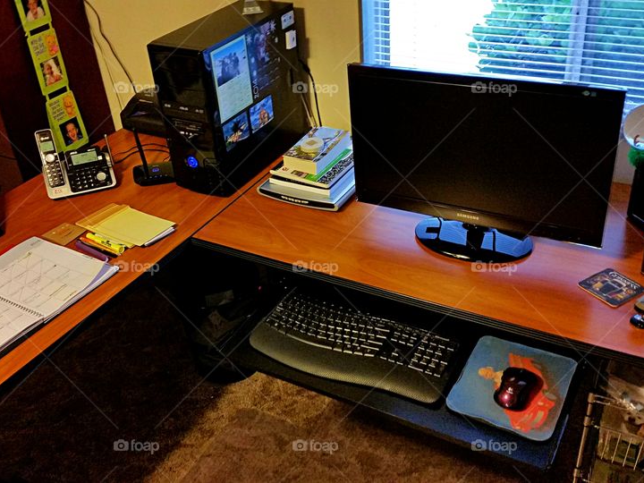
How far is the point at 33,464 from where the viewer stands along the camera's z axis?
2052 millimetres

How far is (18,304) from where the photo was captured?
5.26 ft

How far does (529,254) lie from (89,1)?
5.95ft

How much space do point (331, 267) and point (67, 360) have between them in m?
1.25

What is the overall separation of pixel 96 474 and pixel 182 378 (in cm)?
43

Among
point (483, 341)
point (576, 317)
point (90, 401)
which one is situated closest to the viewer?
point (576, 317)

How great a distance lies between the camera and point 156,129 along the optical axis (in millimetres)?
2170

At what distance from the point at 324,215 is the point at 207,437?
807 millimetres

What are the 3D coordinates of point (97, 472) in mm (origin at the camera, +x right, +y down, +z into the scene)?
(-675, 694, 2010)

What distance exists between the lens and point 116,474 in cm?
200

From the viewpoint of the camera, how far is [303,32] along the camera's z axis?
2.19 metres

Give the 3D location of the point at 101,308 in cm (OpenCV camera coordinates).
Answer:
(-53, 16, 161)

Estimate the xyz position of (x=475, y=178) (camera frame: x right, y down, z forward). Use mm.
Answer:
(368, -152, 1643)

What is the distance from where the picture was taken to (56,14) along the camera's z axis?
239 cm

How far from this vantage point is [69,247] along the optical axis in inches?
71.6

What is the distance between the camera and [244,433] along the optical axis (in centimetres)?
212

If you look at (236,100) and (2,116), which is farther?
(2,116)

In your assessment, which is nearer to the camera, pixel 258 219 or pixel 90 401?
pixel 258 219

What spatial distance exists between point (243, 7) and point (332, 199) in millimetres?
691

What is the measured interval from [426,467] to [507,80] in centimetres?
113

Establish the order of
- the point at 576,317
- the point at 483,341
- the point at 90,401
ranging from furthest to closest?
the point at 90,401, the point at 483,341, the point at 576,317

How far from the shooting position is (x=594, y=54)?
191cm

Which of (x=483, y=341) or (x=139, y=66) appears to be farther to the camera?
(x=139, y=66)
